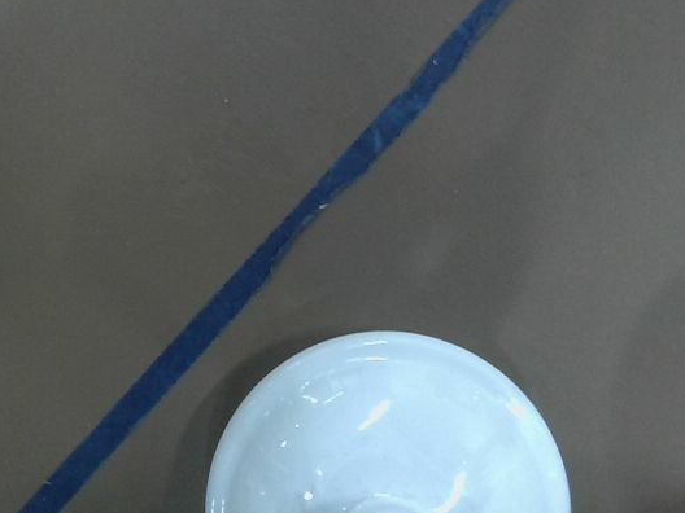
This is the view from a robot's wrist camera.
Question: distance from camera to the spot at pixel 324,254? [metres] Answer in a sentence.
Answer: The distance from the camera to the spot at pixel 324,254 is 0.189 m.

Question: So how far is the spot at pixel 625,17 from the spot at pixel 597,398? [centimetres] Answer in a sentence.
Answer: The real-world distance between the spot at pixel 625,17 and the spot at pixel 597,398 is approximately 11.9 cm.

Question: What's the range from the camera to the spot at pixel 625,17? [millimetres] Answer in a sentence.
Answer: Relative to the camera, the spot at pixel 625,17 sits at a depth of 185 mm.

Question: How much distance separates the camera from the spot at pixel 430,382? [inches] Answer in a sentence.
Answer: From the lens, the spot at pixel 430,382 is about 7.0 in away.

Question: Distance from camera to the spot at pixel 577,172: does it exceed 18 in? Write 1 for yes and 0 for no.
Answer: 0

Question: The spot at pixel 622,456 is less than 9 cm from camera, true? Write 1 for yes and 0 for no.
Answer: 0

